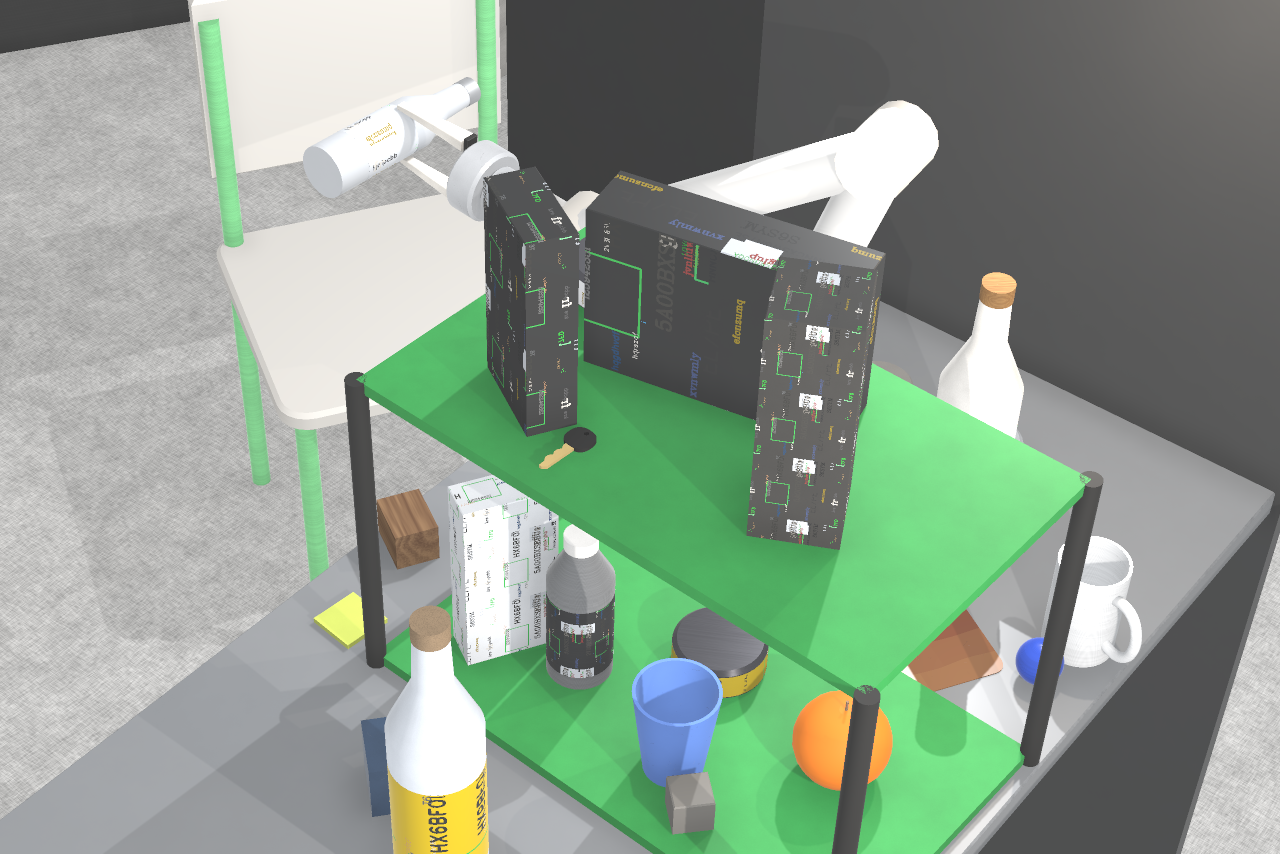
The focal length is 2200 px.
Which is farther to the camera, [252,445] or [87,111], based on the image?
[87,111]

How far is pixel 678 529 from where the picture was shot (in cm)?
162.3

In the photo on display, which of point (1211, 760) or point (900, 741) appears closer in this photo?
point (900, 741)

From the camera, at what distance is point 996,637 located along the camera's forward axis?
200.1 centimetres

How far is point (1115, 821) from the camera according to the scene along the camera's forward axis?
2.563 metres

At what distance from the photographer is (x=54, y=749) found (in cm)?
300.5

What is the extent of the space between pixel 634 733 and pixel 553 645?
0.338ft

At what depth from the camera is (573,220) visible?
7.444 ft

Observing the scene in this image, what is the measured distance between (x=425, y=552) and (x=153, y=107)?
2.374 m

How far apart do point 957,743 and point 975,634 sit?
14.3 centimetres

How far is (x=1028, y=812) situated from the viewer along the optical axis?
2.656m

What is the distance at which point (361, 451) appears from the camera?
1.779m

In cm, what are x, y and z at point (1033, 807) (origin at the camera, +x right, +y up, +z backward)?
(47.3, -45.8, -264.5)

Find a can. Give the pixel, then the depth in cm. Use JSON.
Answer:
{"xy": [721, 650], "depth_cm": 191.6}

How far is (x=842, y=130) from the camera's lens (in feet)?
7.464

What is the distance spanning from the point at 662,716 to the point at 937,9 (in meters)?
0.744

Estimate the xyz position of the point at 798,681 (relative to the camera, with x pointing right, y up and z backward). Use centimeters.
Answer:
(14.0, -22.4, -193.8)
